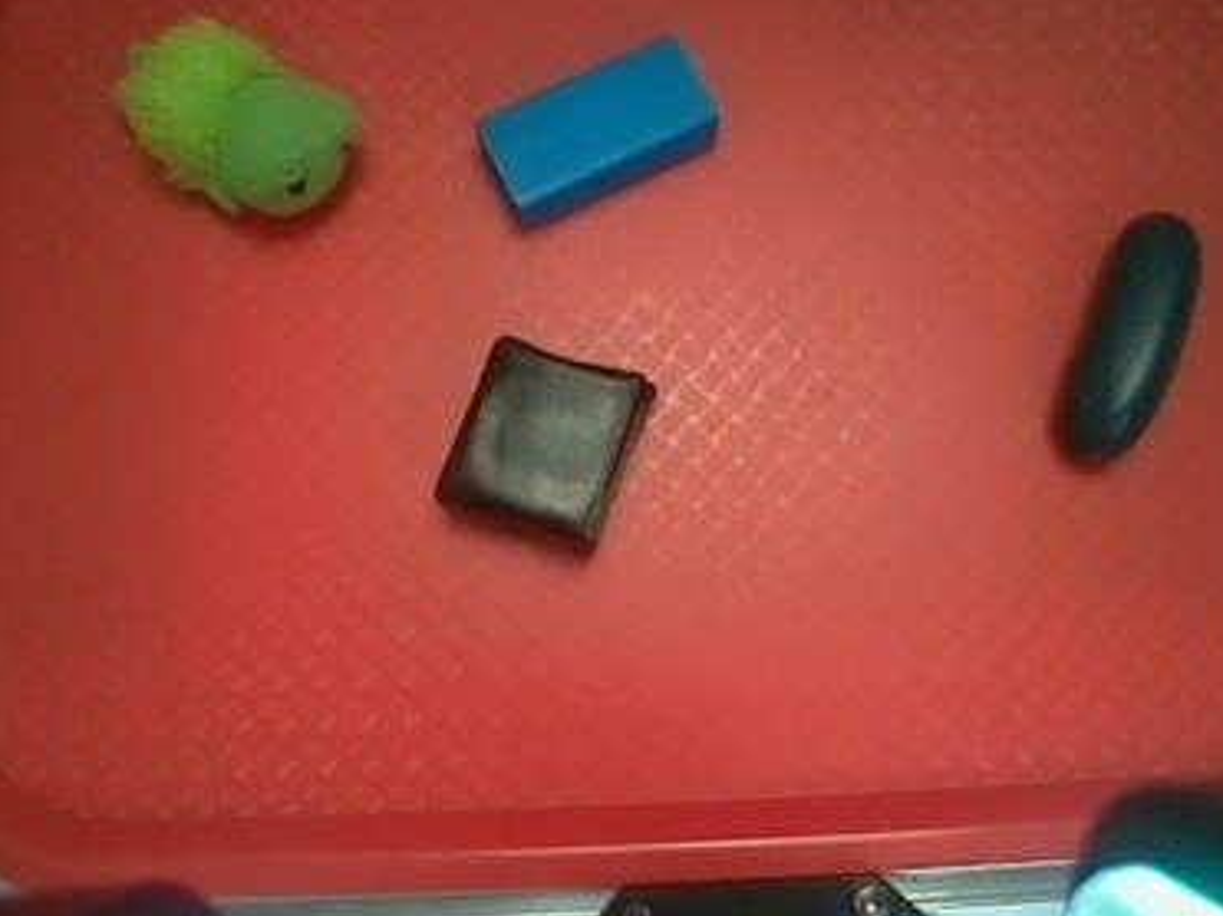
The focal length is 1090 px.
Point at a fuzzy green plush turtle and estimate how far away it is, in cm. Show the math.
Position in the image: (245, 136)
Edge pixels: (131, 71), (340, 175)
Span in the image = √((340 - 131)² + (175 - 71)²) = 233 px
True span ≈ 6.1 cm
Distance from the camera = focal length × true span / span in the image = 1090 × 6.1 / 233 = 28.5 cm
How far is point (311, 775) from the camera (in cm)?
28.0
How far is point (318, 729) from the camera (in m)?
0.281
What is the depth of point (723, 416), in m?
0.290
